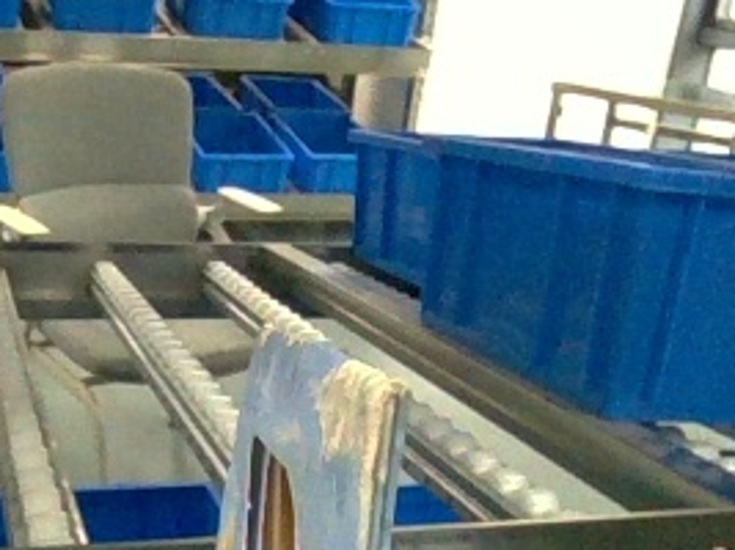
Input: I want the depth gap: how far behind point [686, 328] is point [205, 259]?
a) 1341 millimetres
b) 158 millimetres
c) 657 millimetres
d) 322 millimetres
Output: c
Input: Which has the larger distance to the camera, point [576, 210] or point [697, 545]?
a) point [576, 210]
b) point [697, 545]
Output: a
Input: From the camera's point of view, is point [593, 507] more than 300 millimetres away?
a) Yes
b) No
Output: a
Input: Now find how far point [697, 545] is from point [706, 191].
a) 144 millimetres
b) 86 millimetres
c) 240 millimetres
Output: c
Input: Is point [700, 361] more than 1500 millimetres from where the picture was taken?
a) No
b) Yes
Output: a
